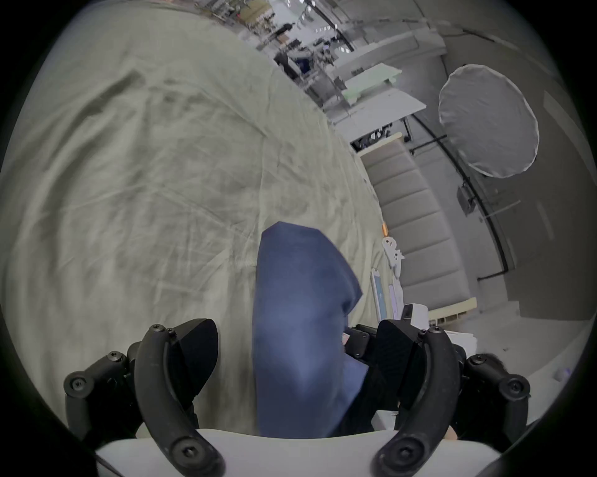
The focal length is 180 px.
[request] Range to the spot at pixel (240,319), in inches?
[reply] Around 4.9 inches.
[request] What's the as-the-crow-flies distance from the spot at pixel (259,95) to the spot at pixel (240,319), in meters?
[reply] Straight line: 0.400 meters.
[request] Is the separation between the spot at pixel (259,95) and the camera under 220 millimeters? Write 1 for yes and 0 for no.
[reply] 0
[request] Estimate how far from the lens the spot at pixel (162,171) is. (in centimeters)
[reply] It's roughly 10.5 centimeters from the lens.
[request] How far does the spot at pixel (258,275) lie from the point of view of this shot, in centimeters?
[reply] 15.3 centimeters or so.
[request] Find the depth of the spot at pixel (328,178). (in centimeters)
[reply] Close to 41.0 centimeters.
